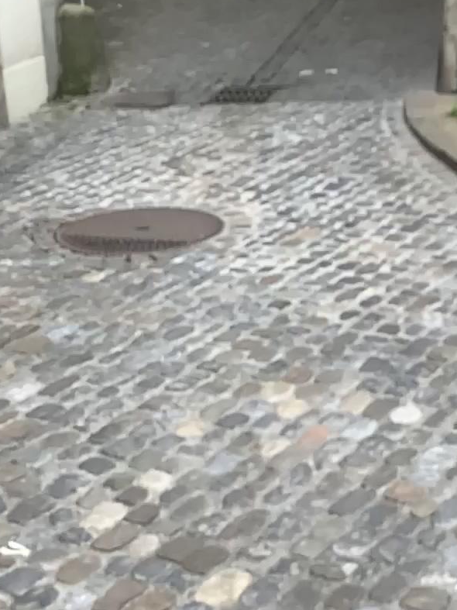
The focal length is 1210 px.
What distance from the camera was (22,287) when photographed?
15.1 feet

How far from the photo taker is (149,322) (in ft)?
13.6

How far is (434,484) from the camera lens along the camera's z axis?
2.96 meters

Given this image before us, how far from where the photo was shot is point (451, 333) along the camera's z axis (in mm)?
3905

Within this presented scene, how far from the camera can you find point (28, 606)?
2.53 meters

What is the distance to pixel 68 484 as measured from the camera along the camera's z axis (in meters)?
3.05

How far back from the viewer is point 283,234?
16.2ft

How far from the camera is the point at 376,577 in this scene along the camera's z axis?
8.45 feet

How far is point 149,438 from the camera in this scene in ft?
10.8
